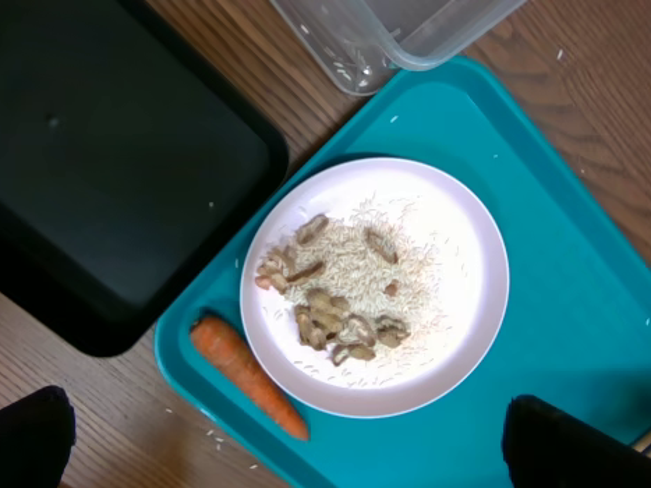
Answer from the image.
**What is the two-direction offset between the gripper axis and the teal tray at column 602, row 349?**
right: 24.7 cm; down: 15.3 cm

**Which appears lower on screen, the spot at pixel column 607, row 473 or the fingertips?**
the spot at pixel column 607, row 473

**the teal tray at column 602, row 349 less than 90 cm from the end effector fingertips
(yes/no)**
yes

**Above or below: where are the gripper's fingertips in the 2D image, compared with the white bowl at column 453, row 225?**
below

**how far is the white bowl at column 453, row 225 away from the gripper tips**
about 25.6 cm

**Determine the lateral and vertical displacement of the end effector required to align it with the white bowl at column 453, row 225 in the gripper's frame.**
right: 11.5 cm; down: 5.1 cm

